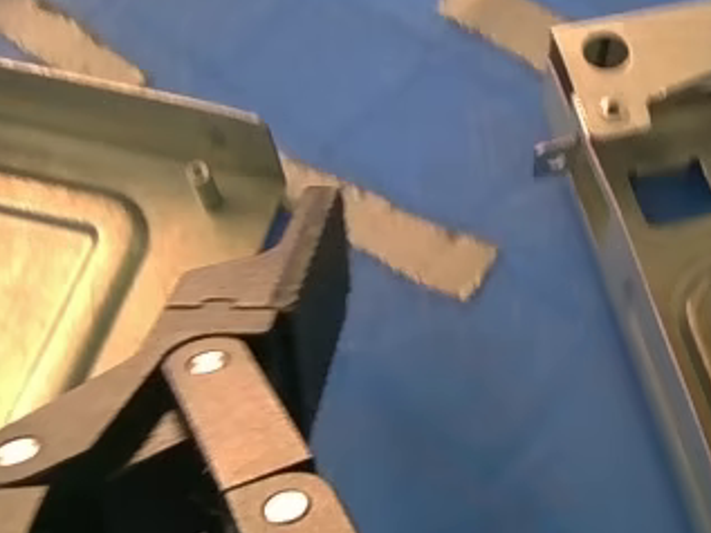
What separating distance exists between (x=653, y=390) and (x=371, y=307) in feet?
0.218

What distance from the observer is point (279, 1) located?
0.904 feet

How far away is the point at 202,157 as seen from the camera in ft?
0.777

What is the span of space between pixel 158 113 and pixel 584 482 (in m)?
0.124

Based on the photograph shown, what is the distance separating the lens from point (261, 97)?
260 mm

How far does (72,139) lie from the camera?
247mm

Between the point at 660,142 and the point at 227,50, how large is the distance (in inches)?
4.75

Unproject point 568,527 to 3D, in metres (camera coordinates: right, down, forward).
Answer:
(0.044, 0.054, 0.202)

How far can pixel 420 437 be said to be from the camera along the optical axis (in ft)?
0.701

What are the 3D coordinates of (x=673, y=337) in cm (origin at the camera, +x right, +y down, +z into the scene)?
(6.5, 1.5, 19.5)

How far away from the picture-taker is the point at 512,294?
0.746 ft

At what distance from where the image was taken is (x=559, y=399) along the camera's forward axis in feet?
0.704

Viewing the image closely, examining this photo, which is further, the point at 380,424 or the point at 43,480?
the point at 380,424

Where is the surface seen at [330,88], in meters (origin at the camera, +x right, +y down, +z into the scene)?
(-0.006, -0.047, 0.259)

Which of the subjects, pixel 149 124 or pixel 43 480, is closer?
pixel 43 480

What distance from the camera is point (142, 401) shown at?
0.376ft

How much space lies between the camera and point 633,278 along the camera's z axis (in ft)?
0.671

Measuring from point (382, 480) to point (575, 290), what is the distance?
0.203ft

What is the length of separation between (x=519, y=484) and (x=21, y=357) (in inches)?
4.35

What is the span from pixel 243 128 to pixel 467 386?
75 millimetres
